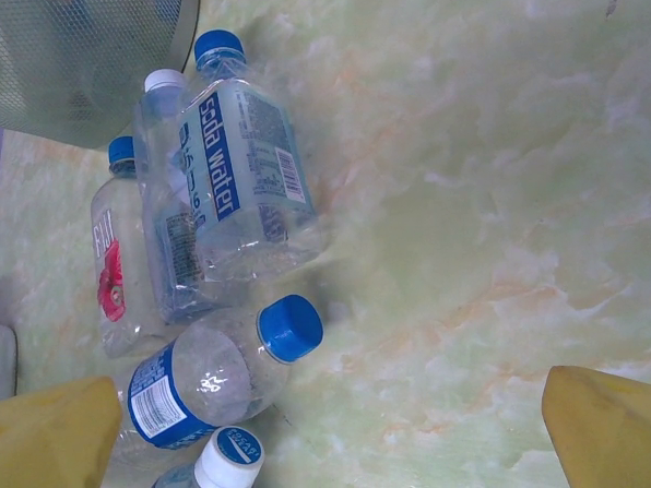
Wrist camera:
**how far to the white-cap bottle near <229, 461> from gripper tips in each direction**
1.8 inches left / 4.6 inches down / 2.7 inches forward

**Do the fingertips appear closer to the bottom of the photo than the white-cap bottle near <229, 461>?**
No

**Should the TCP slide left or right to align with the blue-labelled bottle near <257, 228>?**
Left

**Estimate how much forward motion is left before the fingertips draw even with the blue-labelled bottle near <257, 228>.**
4.7 inches

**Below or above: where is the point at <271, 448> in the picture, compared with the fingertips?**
Below

